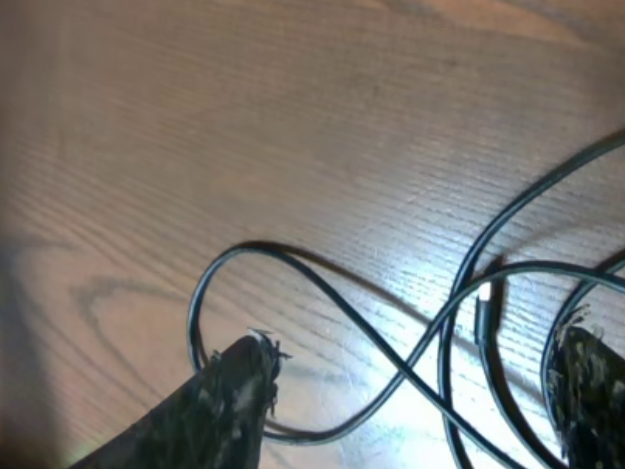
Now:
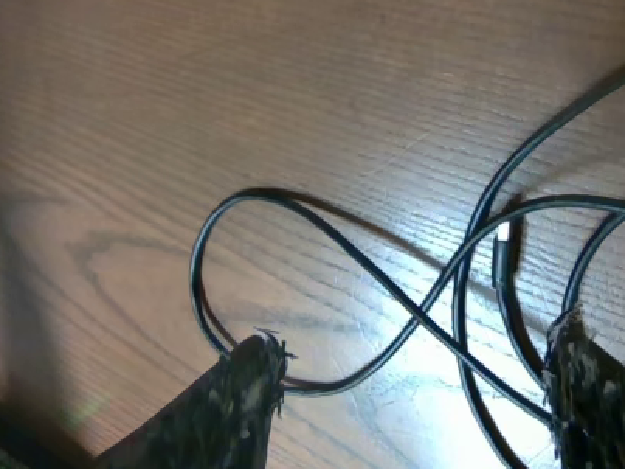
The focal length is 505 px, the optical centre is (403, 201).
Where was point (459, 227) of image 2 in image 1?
[445, 284]
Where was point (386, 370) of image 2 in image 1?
[374, 421]
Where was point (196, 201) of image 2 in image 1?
[197, 251]
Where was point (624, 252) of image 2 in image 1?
[598, 313]
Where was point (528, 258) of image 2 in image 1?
[509, 316]
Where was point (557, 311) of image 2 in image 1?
[535, 368]
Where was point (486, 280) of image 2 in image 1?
[469, 336]
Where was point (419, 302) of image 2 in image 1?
[406, 356]
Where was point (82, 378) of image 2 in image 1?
[77, 420]
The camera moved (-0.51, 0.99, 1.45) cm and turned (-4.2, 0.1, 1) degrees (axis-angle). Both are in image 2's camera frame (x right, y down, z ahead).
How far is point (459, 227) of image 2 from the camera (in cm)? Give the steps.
In image 1: (445, 284)
Lens distortion: small
With the camera's turn undone = (445, 284) rotated by (4.2, -0.1, -1) degrees = (445, 246)
Shift in y = 246 - 227 = 19 px
Pixels from centre = 246 - 201 = 45 px
Depth = (focal length * move down - pixels from centre * move ahead) / shift = (505 * 0.99 - 45 * 1.45) / 19 = (499.95 - 65.25) / 19 = 434.7 / 19 = 22.9 cm
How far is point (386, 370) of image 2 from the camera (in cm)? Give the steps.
In image 1: (374, 421)
Lens distortion: small
With the camera's turn undone = (374, 421) rotated by (4.2, -0.1, -1) degrees = (377, 379)
Shift in x = 377 - 386 = -9 px, too small to triangulate
Depth: about 25.1 cm
